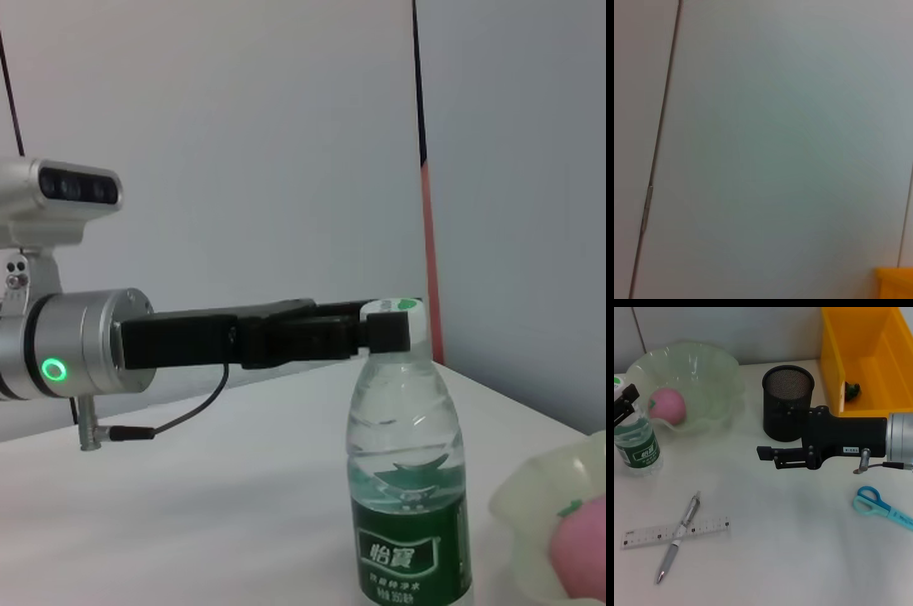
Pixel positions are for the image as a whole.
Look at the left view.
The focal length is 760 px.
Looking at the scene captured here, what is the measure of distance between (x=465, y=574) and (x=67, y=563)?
10.65 inches

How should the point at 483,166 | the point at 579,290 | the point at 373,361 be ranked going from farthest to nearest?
1. the point at 483,166
2. the point at 579,290
3. the point at 373,361

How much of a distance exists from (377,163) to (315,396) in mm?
264

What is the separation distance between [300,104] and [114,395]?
355mm

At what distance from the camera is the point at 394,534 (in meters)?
0.367

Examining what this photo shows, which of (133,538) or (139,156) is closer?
(133,538)

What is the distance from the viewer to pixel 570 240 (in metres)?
0.648

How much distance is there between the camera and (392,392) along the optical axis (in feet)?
1.195

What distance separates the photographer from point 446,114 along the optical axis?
796 mm

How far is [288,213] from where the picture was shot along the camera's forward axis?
2.640 feet

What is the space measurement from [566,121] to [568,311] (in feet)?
0.534

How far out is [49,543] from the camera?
540 millimetres

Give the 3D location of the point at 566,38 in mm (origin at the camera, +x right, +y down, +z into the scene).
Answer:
(207, -208, 604)

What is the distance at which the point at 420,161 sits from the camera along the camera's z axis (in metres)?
0.848

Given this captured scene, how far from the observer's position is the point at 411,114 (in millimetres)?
833

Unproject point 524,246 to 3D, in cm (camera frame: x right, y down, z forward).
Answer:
(20.7, -5.3, 71.3)
